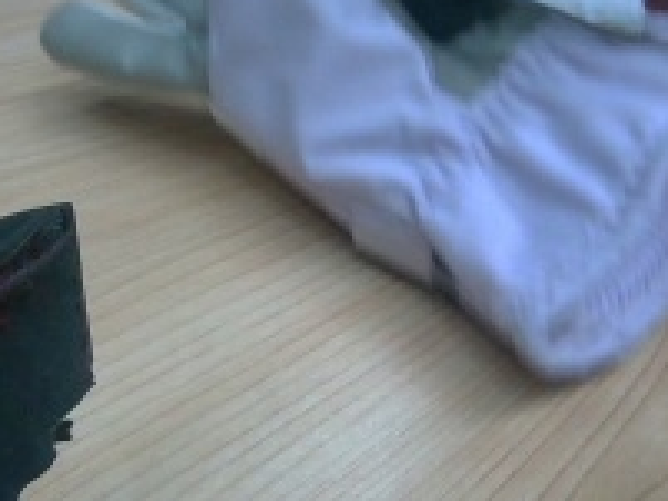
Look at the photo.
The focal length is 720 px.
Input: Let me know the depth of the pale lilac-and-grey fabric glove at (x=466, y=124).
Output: 200 millimetres
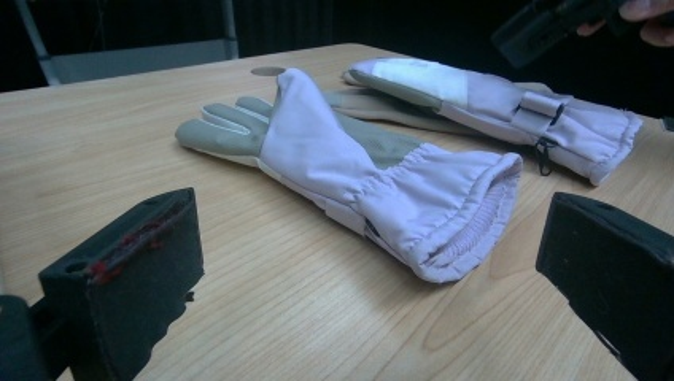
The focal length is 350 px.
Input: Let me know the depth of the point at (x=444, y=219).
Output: 169 millimetres
